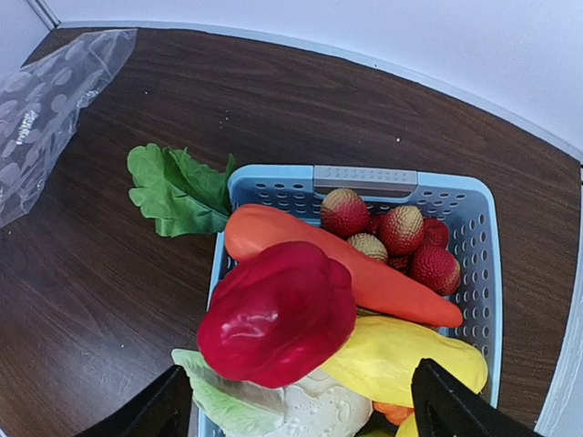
### To drag a cursor across this photo from the red pepper @ <278, 314> to the yellow fruit @ <401, 355>, which way would you move the mouse, right or left?
right

### To back off from the long orange carrot, should the gripper head left or right in the camera's view?
left

### If objects were handed over in order from the top of the image to the bottom, which of the yellow fruit @ <401, 355> or the long orange carrot would be handed over first?
the long orange carrot

### Which way, right or left in the image, would the red pepper @ <278, 314> be shoved if the long orange carrot were pushed straight into it?
left

